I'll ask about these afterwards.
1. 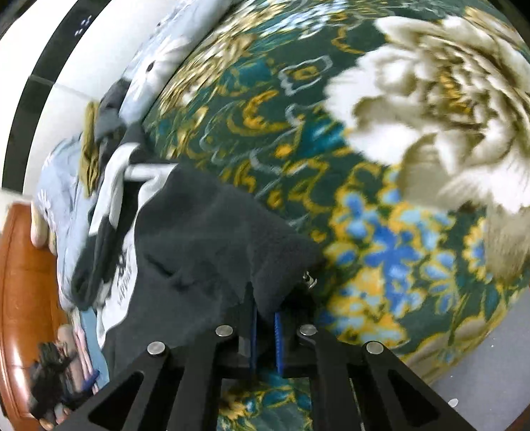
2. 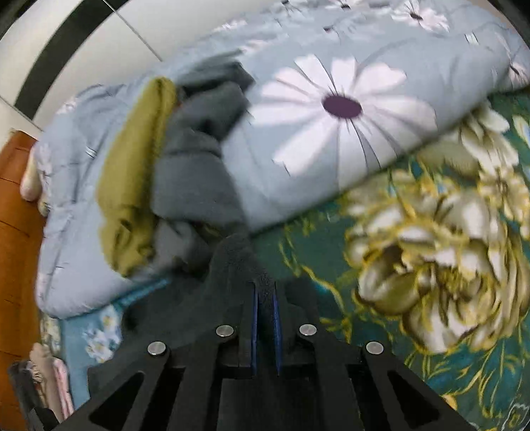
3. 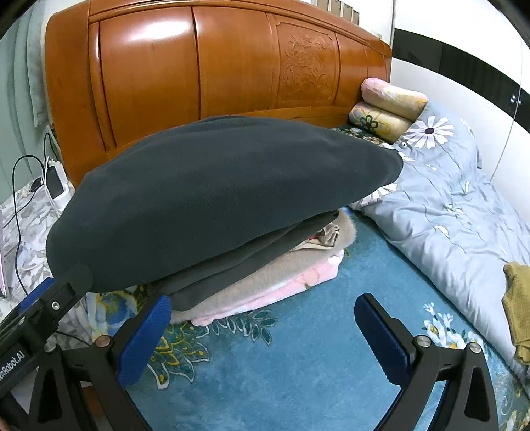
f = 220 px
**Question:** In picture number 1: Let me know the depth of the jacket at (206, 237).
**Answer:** The depth is 150 millimetres.

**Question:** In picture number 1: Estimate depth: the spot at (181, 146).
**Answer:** Approximately 255 millimetres.

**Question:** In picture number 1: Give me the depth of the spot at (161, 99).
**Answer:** I'd say 370 millimetres.

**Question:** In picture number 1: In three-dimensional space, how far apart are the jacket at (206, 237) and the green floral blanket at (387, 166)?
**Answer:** It's about 131 millimetres.

